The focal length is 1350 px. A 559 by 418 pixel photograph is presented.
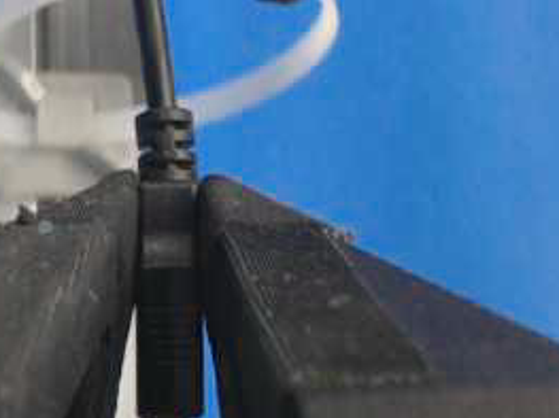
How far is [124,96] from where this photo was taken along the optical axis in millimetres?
188

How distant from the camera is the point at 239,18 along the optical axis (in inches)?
9.42

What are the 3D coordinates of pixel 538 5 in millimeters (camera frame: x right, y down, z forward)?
(48, -38, 254)

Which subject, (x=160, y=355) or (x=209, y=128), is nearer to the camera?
(x=160, y=355)

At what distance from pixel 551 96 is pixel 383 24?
0.106 feet

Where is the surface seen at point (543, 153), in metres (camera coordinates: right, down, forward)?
(0.045, -0.010, 0.239)

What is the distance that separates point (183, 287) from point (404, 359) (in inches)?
2.88

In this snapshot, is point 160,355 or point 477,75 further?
point 477,75

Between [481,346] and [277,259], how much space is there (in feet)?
0.097

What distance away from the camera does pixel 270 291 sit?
10.0 centimetres

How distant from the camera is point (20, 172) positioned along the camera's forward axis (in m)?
0.182

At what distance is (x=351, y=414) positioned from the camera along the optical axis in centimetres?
7.3

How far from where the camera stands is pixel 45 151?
0.597 ft

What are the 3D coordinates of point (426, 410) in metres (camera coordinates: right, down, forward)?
(0.008, 0.011, 0.073)

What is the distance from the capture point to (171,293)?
15.3cm

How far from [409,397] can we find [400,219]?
15.4cm

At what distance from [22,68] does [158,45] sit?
0.089ft

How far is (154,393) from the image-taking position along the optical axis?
6.04 inches

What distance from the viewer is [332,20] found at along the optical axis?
17.4 cm

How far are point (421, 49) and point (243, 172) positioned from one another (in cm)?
4.3
